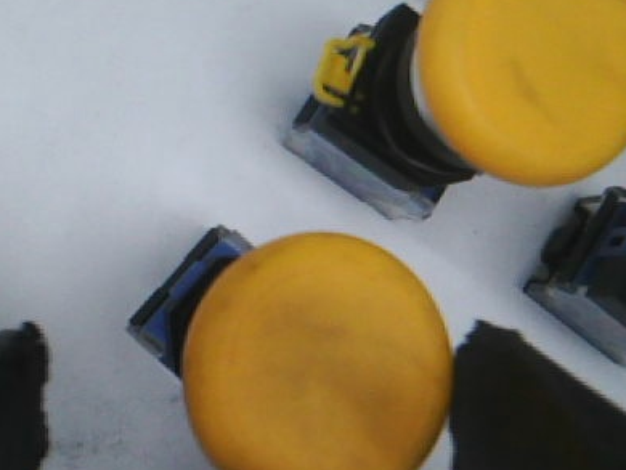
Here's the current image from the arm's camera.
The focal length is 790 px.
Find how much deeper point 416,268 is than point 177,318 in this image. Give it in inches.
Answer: 1.7 inches
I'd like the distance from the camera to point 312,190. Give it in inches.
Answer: 7.3 inches
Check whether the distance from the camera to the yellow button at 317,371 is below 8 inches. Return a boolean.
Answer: true
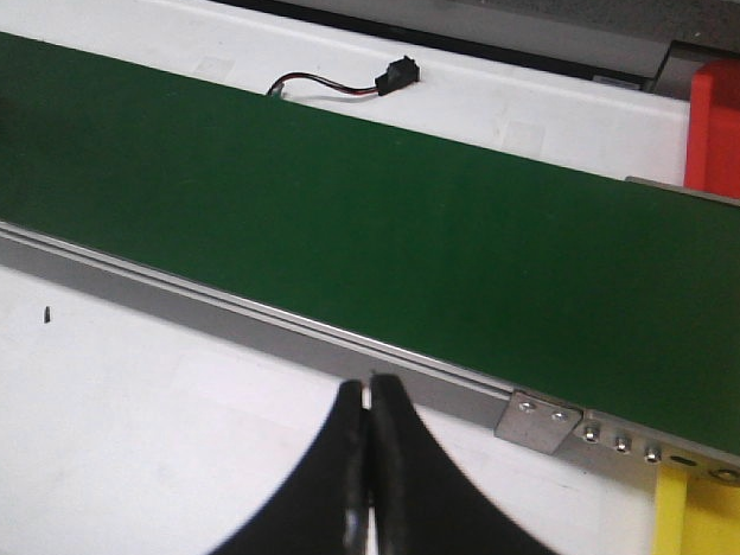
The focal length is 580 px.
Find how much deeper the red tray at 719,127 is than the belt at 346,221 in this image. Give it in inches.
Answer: 4.7 inches
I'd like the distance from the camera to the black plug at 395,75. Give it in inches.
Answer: 19.4 inches
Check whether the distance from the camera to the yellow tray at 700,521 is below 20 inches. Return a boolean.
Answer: true
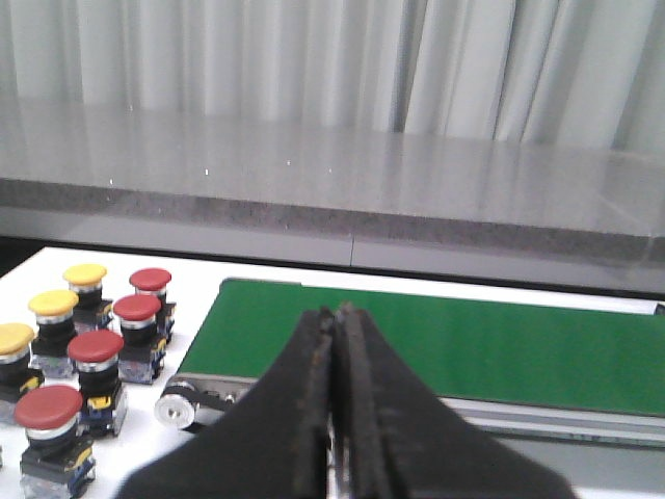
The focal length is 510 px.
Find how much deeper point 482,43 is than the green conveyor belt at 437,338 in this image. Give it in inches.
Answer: 28.1 inches
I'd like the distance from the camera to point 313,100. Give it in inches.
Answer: 48.6 inches
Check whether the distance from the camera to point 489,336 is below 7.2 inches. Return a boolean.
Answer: false
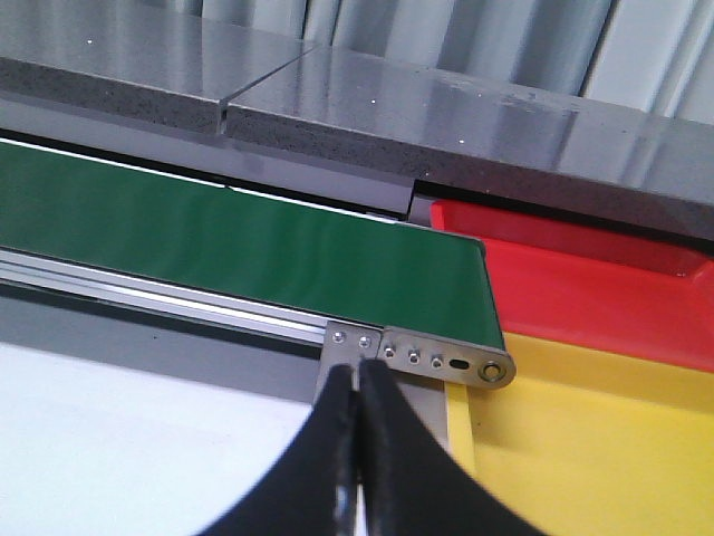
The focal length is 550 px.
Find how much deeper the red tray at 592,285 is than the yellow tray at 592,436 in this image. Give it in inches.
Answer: 8.1 inches
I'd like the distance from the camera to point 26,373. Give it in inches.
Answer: 13.3 inches
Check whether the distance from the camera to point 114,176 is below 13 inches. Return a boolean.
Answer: false
